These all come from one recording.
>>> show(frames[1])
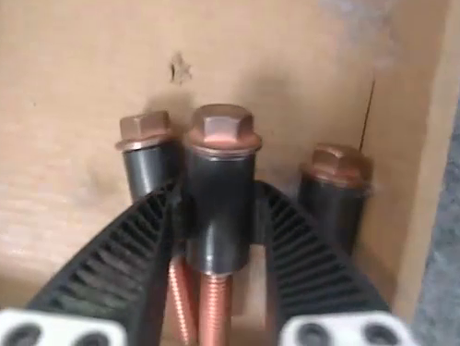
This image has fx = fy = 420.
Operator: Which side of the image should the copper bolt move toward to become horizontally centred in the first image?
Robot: Left
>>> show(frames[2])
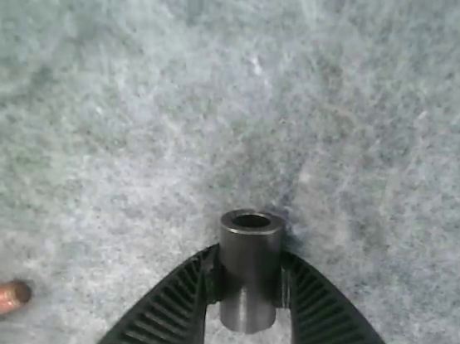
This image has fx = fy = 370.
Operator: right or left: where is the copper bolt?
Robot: Left
